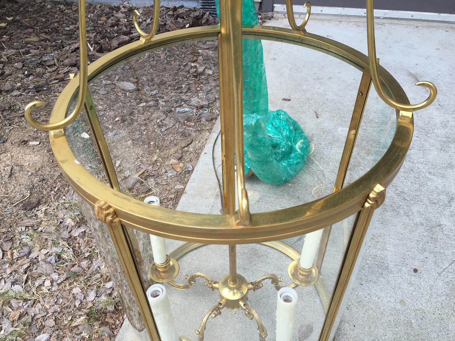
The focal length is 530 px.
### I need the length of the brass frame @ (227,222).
Around 37.2 centimetres.

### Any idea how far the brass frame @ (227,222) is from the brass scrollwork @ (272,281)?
Around 39.3 centimetres.

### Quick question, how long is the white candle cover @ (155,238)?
Around 10.6 centimetres.

